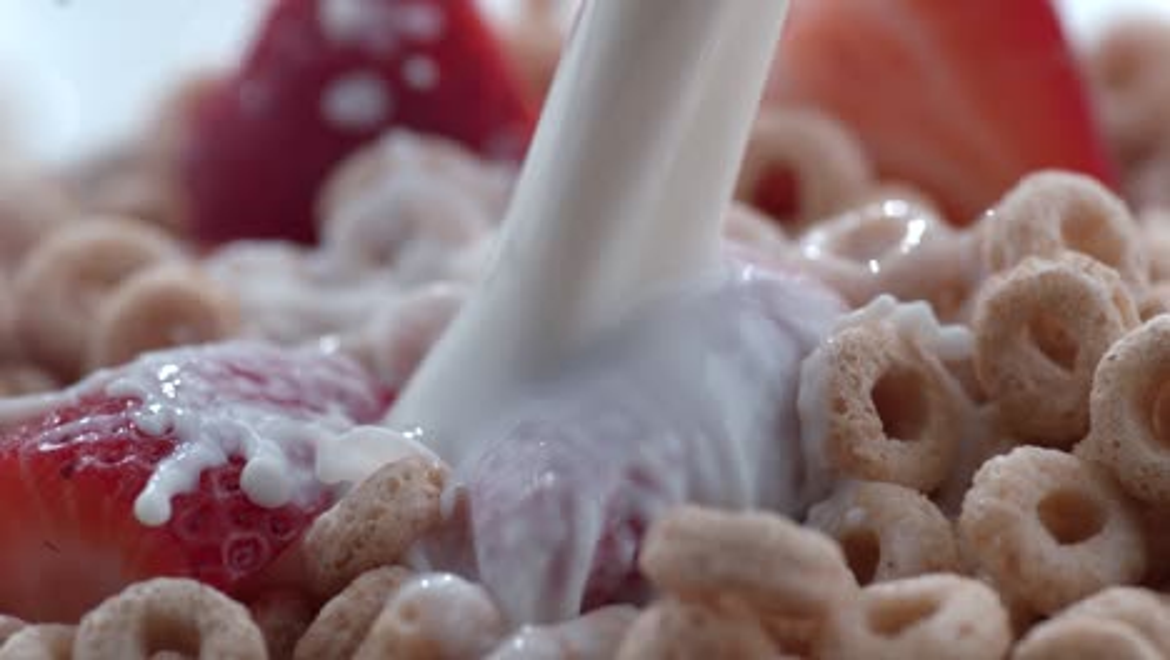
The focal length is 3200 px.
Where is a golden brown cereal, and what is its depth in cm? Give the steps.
Position in the image: (746, 561)
Edges: (643, 543), (853, 581)
Span in pixels = √((853 - 643)² + (581 - 543)²) = 213 px
True span ≈ 1.3 cm
Distance from the camera = focal length × true span / span in pixels = 3200 × 1.3 / 213 = 19.5 cm
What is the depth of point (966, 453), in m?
0.233
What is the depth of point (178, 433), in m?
0.235
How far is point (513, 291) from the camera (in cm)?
24.1
